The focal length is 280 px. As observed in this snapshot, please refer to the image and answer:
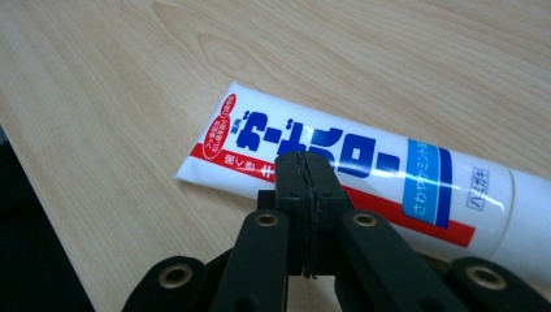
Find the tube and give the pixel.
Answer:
[397,167]

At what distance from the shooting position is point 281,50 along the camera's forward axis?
0.578 feet

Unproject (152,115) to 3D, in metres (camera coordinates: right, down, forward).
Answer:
(-0.071, -0.025, 0.165)

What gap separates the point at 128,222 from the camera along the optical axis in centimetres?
13.7

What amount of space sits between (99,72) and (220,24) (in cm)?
8.7

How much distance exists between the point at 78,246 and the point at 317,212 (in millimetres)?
123

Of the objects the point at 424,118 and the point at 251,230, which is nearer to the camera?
the point at 251,230

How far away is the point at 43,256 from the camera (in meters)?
0.134

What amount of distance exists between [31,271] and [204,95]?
4.75 inches

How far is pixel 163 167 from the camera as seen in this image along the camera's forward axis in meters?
0.148

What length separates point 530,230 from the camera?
0.100 m

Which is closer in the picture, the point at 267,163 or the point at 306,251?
the point at 306,251

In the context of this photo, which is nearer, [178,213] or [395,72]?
[178,213]

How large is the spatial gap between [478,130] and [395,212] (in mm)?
82

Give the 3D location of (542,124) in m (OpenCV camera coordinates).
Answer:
(0.130, -0.016, 0.136)

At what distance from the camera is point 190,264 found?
59 millimetres

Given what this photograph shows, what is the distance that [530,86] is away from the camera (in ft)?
0.477

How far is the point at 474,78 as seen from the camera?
15.1 centimetres
